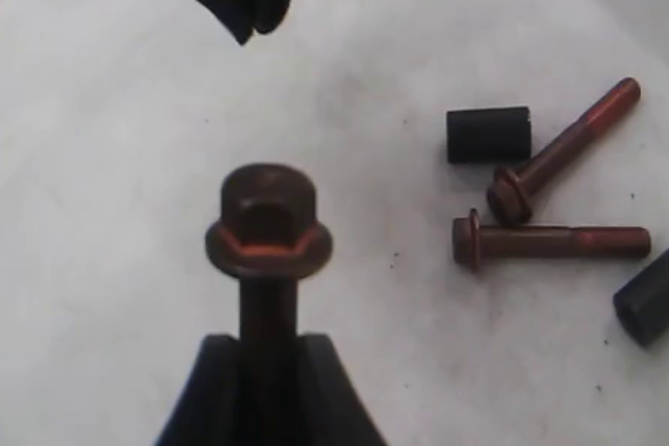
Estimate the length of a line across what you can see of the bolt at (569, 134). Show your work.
Actual size ≈ 6.8 cm
Edges: (495, 215), (610, 90)
Size in the image = √((610 - 495)² + (215 - 90)²) = 170 px
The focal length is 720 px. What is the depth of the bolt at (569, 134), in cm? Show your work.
Distance from the camera = focal length × actual size / size in the image = 720 × 6.8 / 170 = 28.8 cm
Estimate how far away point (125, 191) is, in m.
0.316
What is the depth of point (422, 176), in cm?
28.8
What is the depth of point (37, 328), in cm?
30.1
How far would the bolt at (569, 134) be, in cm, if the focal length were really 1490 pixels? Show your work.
Distance from the camera = focal length × actual size / size in the image = 1490 × 6.8 / 170 = 59.6 cm
